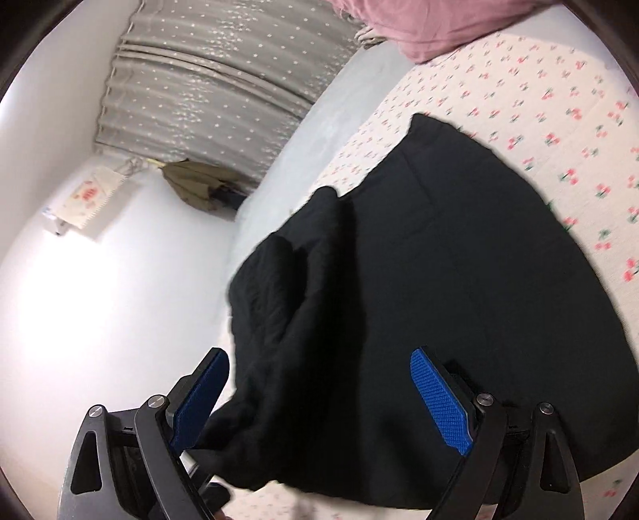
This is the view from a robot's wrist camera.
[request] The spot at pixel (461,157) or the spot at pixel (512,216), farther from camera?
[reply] Of the spot at pixel (461,157) and the spot at pixel (512,216), the more remote from the camera is the spot at pixel (461,157).
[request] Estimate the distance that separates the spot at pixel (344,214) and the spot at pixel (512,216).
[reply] The spot at pixel (344,214) and the spot at pixel (512,216) sit about 205 millimetres from each other.
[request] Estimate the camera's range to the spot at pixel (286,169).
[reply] The camera is separated from the spot at pixel (286,169) by 817 millimetres.
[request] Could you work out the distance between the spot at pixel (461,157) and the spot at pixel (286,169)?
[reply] The spot at pixel (461,157) and the spot at pixel (286,169) sit about 745 millimetres from each other.
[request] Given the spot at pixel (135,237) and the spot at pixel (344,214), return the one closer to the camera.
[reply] Comparing the spot at pixel (135,237) with the spot at pixel (344,214), the nearer to the camera is the spot at pixel (344,214).
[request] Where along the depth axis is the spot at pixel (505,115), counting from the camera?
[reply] The camera is separated from the spot at pixel (505,115) by 147 millimetres.
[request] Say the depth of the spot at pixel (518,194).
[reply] The depth at the spot at pixel (518,194) is 127 millimetres.
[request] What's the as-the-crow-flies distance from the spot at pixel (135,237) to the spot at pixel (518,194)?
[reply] From the spot at pixel (135,237) to the spot at pixel (518,194) it is 2235 millimetres.
